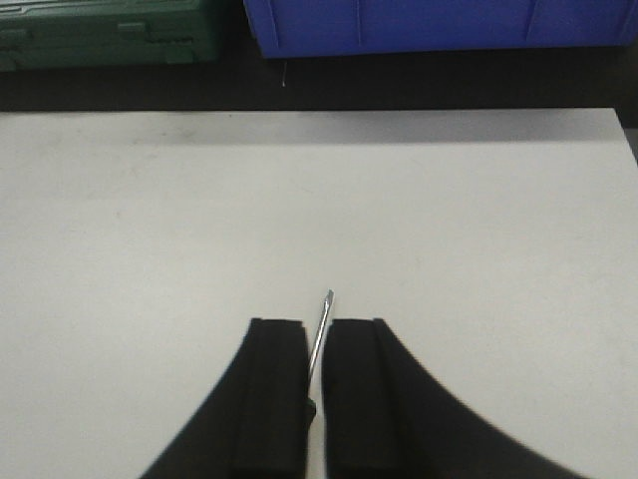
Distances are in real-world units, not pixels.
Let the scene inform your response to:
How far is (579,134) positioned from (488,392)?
31.9cm

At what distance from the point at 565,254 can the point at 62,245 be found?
0.496 m

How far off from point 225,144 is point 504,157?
31.9cm

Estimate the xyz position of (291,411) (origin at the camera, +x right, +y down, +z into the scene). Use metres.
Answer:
(-0.004, 0.030, 0.079)

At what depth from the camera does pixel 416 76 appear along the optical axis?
1.955ft

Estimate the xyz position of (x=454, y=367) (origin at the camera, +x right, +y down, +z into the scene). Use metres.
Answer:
(0.109, 0.115, 0.395)

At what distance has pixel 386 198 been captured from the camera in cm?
51.4

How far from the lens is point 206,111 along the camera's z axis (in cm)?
63.8

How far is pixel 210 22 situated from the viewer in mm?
604

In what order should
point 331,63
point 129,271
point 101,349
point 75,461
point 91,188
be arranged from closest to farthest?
point 75,461 → point 101,349 → point 129,271 → point 91,188 → point 331,63

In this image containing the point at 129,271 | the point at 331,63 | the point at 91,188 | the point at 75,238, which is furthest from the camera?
the point at 331,63

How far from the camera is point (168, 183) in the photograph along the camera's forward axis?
563 mm

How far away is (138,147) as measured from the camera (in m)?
0.607

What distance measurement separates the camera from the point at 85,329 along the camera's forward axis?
17.78 inches

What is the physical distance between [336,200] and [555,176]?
0.741 ft

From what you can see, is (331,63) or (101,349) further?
(331,63)

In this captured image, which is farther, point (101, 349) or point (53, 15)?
point (53, 15)

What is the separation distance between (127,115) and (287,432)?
0.649m

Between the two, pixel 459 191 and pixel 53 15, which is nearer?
pixel 459 191

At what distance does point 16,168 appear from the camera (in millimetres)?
607

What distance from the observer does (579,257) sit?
447mm

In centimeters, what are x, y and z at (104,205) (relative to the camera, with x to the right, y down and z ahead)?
(-23.7, -2.1, 55.1)

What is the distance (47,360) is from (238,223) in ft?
0.692
